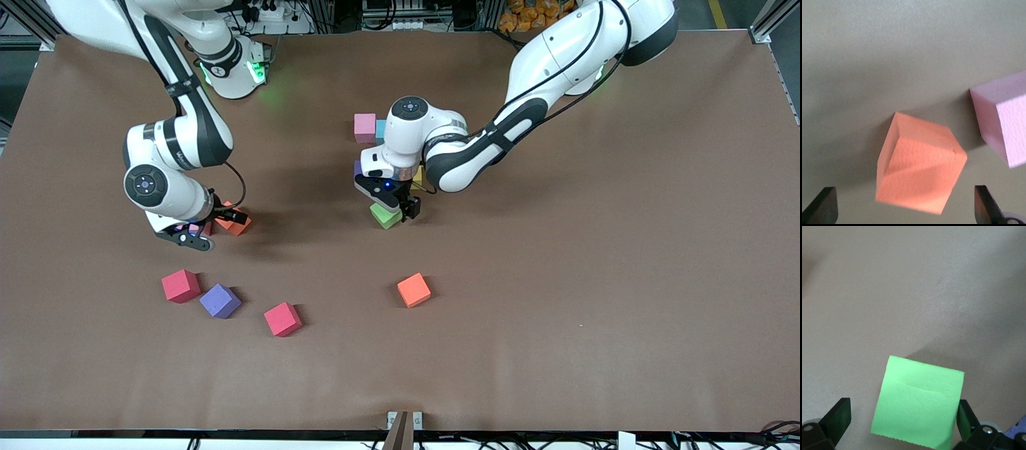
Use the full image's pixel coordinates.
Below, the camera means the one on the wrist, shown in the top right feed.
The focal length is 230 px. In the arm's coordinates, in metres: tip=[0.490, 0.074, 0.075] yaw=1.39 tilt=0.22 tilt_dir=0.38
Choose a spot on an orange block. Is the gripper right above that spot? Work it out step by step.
Orange block: at (920, 165)
Going straight down, the gripper lands at: (904, 172)
Error right in the image ≈ 0.013 m
Error up in the image ≈ 0.006 m
Image right, in the arm's axes = (cos(yaw), sin(yaw)) = (cos(1.39), sin(1.39)) = (0.180, 0.984)
Image up, in the arm's axes = (-sin(yaw), cos(yaw)) = (-0.984, 0.180)
Move = error right × image right + error up × image up = 0.013 × (0.180, 0.984) + 0.006 × (-0.984, 0.180) = (-0.004, 0.014) m
New position = tip + move = (0.490, 0.074) + (-0.004, 0.014) = (0.486, 0.088) m
Distance to move = √((-0.004)² + 0.014²) = 0.015 m
Lined up (within 0.02 m)? 0.015 < 0.02, so yes
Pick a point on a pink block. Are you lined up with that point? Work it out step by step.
Pink block: at (1024, 116)
Going straight down, the gripper lands at: (904, 172)
Error right in the image ≈ 0.096 m
Error up in the image ≈ 0.041 m
Image right, in the arm's axes = (cos(yaw), sin(yaw)) = (cos(1.39), sin(1.39)) = (0.180, 0.984)
Image up, in the arm's axes = (-sin(yaw), cos(yaw)) = (-0.984, 0.180)
Move = error right × image right + error up × image up = 0.096 × (0.180, 0.984) + 0.041 × (-0.984, 0.180) = (-0.023, 0.102) m
New position = tip + move = (0.490, 0.074) + (-0.023, 0.102) = (0.467, 0.176) m
Distance to move = √((-0.023)² + 0.102²) = 0.105 m
Lined up (within 0.02 m)? 0.105 ≥ 0.02, so no
